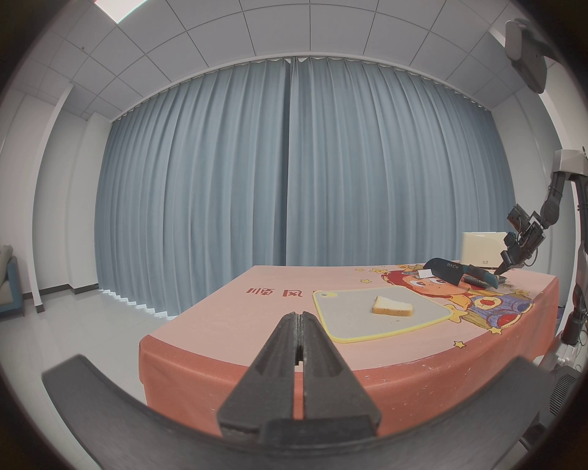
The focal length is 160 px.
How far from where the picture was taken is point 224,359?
0.152m

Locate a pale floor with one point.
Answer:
(61, 330)

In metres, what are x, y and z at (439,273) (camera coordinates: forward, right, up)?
(0.400, 0.475, -0.126)

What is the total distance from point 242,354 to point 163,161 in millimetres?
1917

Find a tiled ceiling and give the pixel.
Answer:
(275,24)

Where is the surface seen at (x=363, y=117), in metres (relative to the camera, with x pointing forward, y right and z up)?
(1.144, 0.618, 1.043)

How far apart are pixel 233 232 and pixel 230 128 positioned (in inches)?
37.47

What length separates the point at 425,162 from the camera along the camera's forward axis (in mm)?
1095

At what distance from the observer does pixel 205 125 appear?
1.237 m

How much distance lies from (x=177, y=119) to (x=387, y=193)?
2.225 metres

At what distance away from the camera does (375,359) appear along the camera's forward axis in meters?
0.148

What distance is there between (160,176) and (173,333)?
1769mm

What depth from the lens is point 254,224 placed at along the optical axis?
47.44 inches

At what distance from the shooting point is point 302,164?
3.908ft

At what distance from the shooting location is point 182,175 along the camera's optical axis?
4.123 ft

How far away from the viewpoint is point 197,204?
4.136ft

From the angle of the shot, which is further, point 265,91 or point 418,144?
point 265,91

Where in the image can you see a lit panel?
(120, 6)

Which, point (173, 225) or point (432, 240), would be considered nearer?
point (432, 240)
